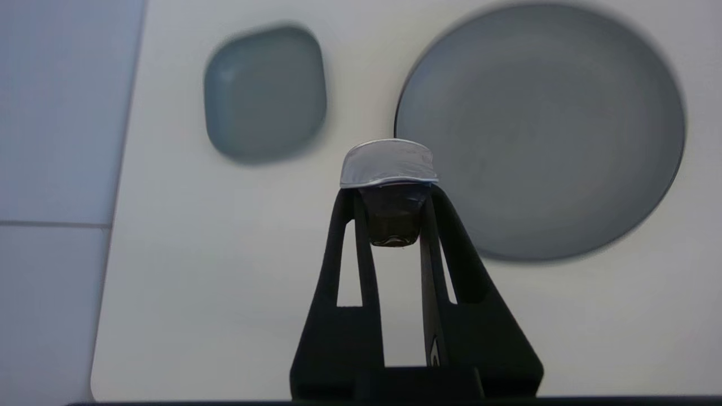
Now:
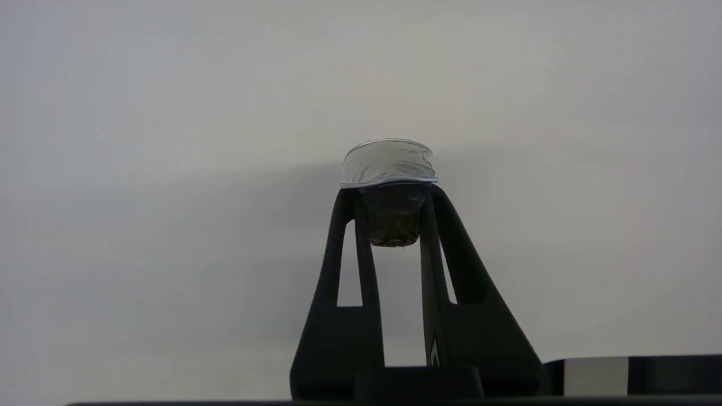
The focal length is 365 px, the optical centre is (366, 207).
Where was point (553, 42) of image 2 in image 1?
[523, 291]
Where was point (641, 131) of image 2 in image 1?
[570, 350]
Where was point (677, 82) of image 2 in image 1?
[590, 328]
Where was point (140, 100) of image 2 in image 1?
[304, 267]
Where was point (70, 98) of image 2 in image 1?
[269, 257]
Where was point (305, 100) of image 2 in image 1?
[388, 288]
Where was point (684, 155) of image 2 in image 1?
[595, 371]
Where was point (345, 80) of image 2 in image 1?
[411, 284]
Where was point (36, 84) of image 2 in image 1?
[256, 246]
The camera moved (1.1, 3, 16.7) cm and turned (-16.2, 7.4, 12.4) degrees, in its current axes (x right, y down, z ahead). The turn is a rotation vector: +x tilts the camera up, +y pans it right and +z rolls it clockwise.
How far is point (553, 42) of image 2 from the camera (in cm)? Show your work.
Same point in image 1: (523, 291)
Lens distortion: small
Corrected for the turn = (523, 291) rotated by (16.2, -7.4, -12.4) degrees = (471, 157)
Shift in y = 157 - 42 = 115 px
Pixels from centre = 157 - 207 = -50 px
Depth = (focal length * move down - pixels from centre * move ahead) / shift = (365 * 3 - (-50) * 16.7) / 115 = (1095 - (-835)) / 115 = 1930 / 115 = 16.8 cm
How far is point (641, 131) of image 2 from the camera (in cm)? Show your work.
Same point in image 1: (570, 350)
Lens distortion: small
Corrected for the turn = (570, 350) rotated by (16.2, -7.4, -12.4) degrees = (516, 199)
Shift in x = 516 - 641 = -125 px
Pixels from centre = 516 - 366 = 150 px
Depth = (focal length * move right - pixels from centre * move ahead) / shift = (365 * 1.1 - 150 * 16.7) / (-125) = (401.5 - 2505) / (-125) = -2103.5 / (-125) = 16.8 cm
